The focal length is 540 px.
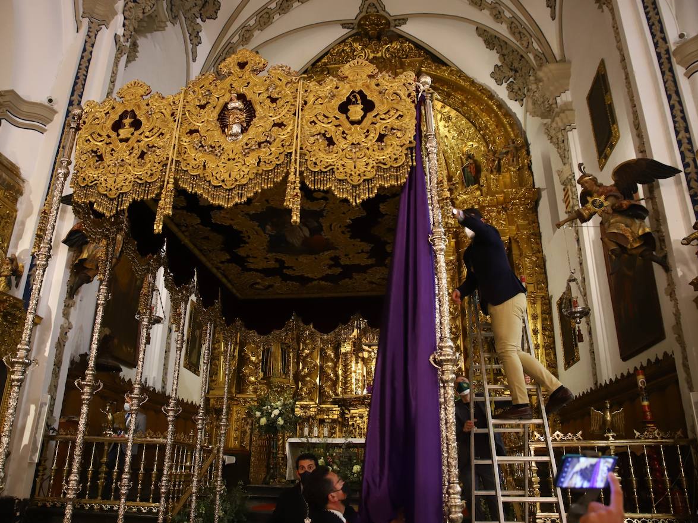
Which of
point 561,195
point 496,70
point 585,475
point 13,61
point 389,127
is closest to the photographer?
point 585,475

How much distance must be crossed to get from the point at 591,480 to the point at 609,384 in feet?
21.4

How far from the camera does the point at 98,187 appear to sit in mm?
4464

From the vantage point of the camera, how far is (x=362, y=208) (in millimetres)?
5218

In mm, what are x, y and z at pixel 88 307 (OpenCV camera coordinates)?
(-3842, 684, 7870)

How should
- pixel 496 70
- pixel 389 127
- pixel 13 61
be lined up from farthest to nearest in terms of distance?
pixel 496 70 > pixel 13 61 > pixel 389 127

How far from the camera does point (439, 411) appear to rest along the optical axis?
3.38 meters

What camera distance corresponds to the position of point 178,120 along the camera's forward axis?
4.46m

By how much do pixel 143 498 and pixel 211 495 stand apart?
50.4 inches

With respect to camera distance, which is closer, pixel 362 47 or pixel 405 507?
pixel 405 507

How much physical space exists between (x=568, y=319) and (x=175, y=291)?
625cm

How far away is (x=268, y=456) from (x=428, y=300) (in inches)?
277

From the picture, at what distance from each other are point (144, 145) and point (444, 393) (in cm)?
312

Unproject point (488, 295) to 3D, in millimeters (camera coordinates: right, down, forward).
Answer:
(1109, 269, 4342)

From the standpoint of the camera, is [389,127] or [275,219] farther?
[275,219]

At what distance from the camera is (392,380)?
3621mm

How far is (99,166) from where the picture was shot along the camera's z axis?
454cm

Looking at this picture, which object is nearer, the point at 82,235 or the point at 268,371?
the point at 82,235

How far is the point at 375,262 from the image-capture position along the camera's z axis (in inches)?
265

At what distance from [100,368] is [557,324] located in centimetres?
751

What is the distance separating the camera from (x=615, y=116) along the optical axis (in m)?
7.53

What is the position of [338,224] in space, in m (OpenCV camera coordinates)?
(-0.11, -0.38, 5.55)

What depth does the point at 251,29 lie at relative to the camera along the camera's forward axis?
1100 centimetres
